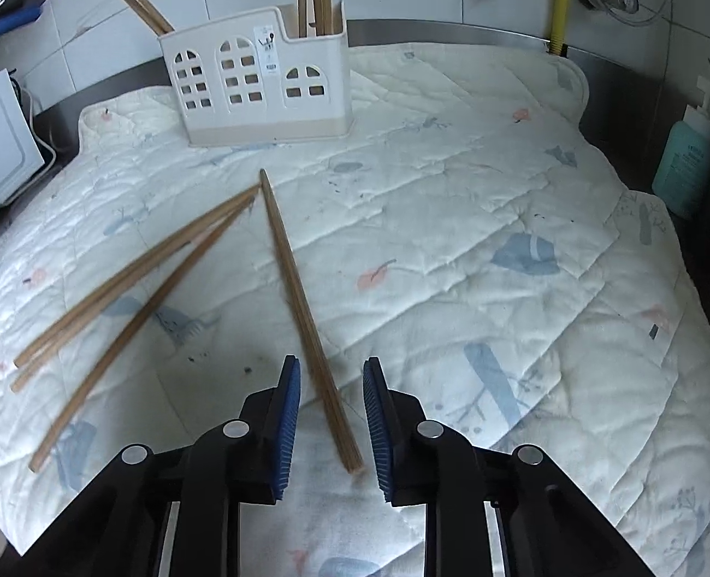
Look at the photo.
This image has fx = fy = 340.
Q1. What distance is there between the quilt seen at 493,217 and the caddy seen at 264,92? Don't use digits.
A1. Twenty-four centimetres.

Q2. How much larger is the depth of the caddy seen at 264,92 than that of the quilt seen at 493,217? Don't use digits.
A2. Six centimetres.

Q3. Measure the straight-line distance from point 381,537 to the chopstick seen at 300,305. Don't use digits.
A3. Eleven centimetres.

Q4. Looking at this photo, what's the depth of point 349,467? Don't use digits.
A4. Twelve centimetres.

Q5. What distance separates point 609,239 from the camera? Don't use digits.
A5. Nineteen centimetres.

Q6. Need depth of the chopstick seen at 300,305 from the camera. Don't use digits.
A6. Seventeen centimetres.

Q7. distance camera point 381,537
Don't use digits.
A7. Ten centimetres.

Q8. Between point 609,239 and point 345,93, what's the distance? Don't use digits.
A8. Twenty-six centimetres.

